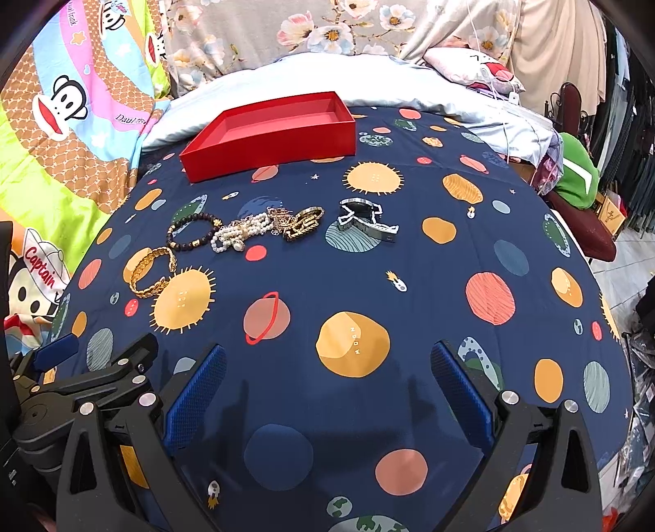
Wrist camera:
Prompt: I'd like the distance from the camera to pixel (525, 154). A rough figure will do.
Response: 45 cm, roughly.

Prompt: Depth of pixel (385, 266) from the viewer? A rough figure will do.
Response: 20 cm or so.

Prompt: Okay, how far behind pixel (477, 284) does pixel (351, 133) sit? A rough figure will do.
Response: 11 cm more distance.

Prompt: Say which is nearer to the lens: pixel (183, 224) or pixel (513, 269).
Response: Should be pixel (513, 269).

Prompt: What's the depth to pixel (337, 187)? A rough figure will do.
Response: Somewhere near 27 cm.

